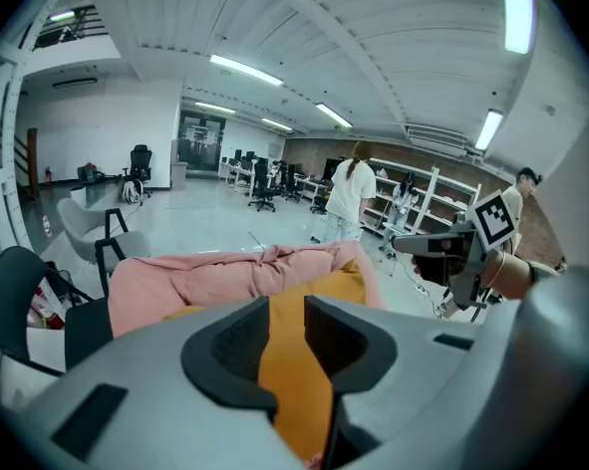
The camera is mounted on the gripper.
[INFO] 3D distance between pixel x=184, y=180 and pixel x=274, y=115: 3.68 m
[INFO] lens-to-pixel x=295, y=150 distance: 5.36 m
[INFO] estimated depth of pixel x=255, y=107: 3.85 m
